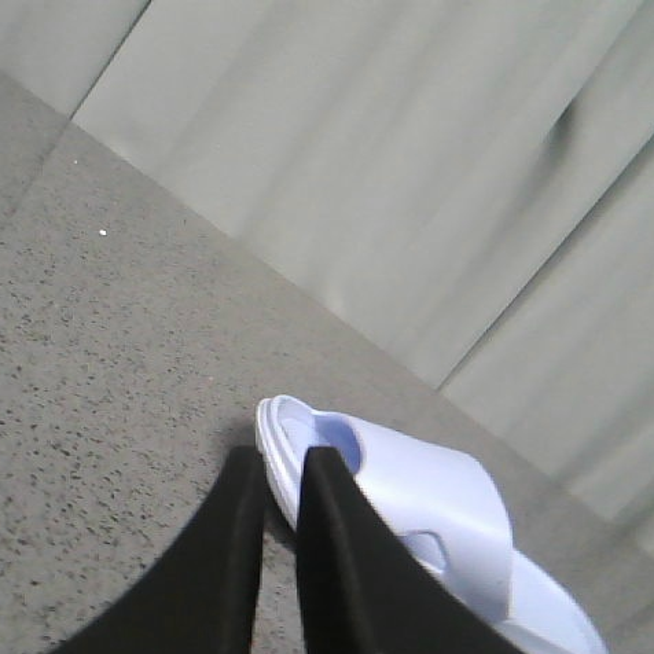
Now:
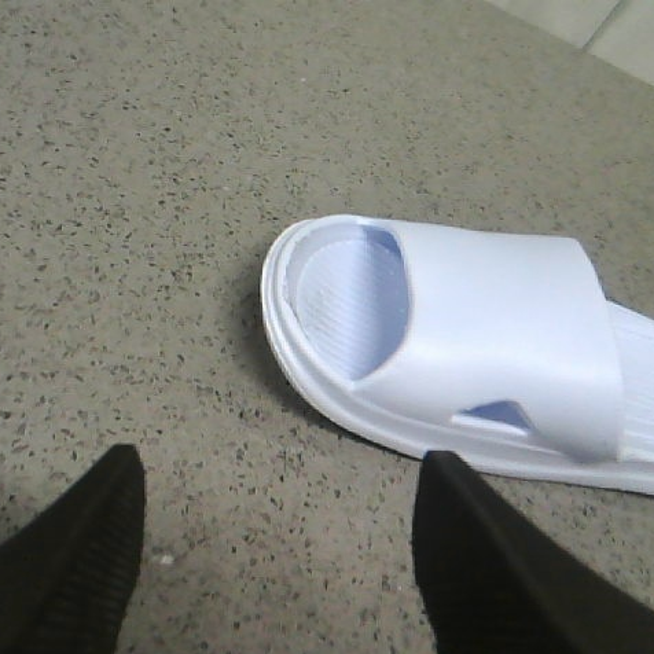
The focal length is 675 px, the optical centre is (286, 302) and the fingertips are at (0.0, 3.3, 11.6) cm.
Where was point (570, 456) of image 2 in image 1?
[473, 598]
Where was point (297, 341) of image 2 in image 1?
[286, 453]
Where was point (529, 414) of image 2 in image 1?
[445, 546]
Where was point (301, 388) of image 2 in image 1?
[284, 493]
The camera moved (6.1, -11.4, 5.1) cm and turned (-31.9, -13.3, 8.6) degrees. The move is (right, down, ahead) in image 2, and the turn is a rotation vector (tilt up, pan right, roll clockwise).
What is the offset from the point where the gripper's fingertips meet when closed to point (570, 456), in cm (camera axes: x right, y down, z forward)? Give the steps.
Same point in image 1: (473, 598)
Lens distortion: small
Corrected for the turn = (473, 598) rotated by (31.9, 13.3, -8.6) degrees = (655, 169)
Shift in y = 169 - 456 = -287 px
Pixels from centre = 169 - 302 = -133 px
Depth = (focal length * move down - pixels from centre * move ahead) / shift = (675 * (-11.4) - (-133) * 5.1) / (-287) = (-7695 - (-678.3)) / (-287) = -7016.7 / (-287) = 24.4 cm
Right of the camera = (x - centre x) * depth / focal length = (570 - 286) * 24.4 / 675 = 10.3 cm
Down from the camera = (y - centre y) * depth / focal length = (456 - 302) * 24.4 / 675 = 5.6 cm
Offset = (right, down, depth) - fingertips = (10.3, 5.6, 24.4) - (0.0, 3.3, 11.6) = (10.3, 2.3, 12.8) cm
Between the fingers? no
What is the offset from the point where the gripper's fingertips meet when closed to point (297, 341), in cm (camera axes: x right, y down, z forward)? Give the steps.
Same point in image 1: (286, 453)
Lens distortion: small
Corrected for the turn = (286, 453) rotated by (31.9, 13.3, -8.6) degrees = (446, 49)
Shift in y = 49 - 341 = -292 px
Pixels from centre = 49 - 302 = -253 px
Depth = (focal length * move down - pixels from centre * move ahead) / shift = (675 * (-11.4) - (-253) * 5.1) / (-292) = (-7695 - (-1290.3)) / (-292) = -6404.7 / (-292) = 21.9 cm
Right of the camera = (x - centre x) * depth / focal length = (297 - 286) * 21.9 / 675 = 0.4 cm
Down from the camera = (y - centre y) * depth / focal length = (341 - 302) * 21.9 / 675 = 1.3 cm
Offset = (right, down, depth) - fingertips = (0.4, 1.3, 21.9) - (0.0, 3.3, 11.6) = (0.4, -2.0, 10.3) cm
Between the fingers? no
